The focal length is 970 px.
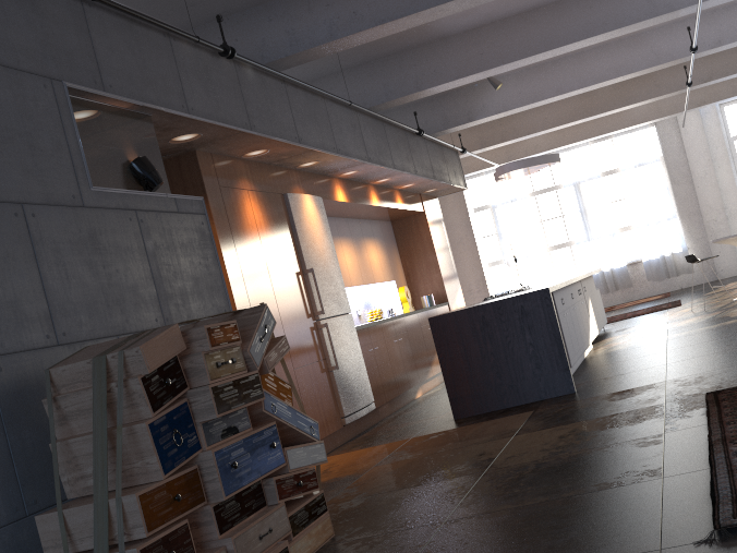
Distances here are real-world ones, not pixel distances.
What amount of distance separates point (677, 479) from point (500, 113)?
32.9 feet

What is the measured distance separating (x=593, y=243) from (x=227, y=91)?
51.1 ft

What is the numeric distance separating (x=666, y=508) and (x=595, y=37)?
7.66 metres

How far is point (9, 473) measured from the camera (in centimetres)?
416

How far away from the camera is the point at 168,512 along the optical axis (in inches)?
155

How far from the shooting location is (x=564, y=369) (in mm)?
8426

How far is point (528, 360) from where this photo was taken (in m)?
8.52

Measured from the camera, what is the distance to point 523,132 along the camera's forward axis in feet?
54.3

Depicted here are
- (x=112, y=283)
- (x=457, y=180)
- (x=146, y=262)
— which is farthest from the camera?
(x=457, y=180)

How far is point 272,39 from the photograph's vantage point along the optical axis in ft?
28.0

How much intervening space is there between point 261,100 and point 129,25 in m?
1.88

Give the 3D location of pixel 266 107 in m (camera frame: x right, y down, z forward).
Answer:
(-0.83, -1.38, 8.05)

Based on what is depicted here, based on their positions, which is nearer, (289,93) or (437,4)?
(437,4)

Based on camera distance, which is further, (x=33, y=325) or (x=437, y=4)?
(x=437, y=4)

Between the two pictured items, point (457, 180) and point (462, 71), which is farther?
point (457, 180)

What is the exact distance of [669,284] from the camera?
69.6 ft

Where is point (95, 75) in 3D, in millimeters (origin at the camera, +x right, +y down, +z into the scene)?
(-1546, -1138, 5664)

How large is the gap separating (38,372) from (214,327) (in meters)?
0.82

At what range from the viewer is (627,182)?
21.4m

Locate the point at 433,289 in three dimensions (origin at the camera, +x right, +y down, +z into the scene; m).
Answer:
(0.97, 0.20, 14.43)

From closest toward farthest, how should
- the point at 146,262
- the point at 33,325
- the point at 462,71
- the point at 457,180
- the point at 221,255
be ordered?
1. the point at 33,325
2. the point at 146,262
3. the point at 221,255
4. the point at 462,71
5. the point at 457,180

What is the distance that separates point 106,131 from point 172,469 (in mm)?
2522

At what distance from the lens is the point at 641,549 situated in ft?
11.4
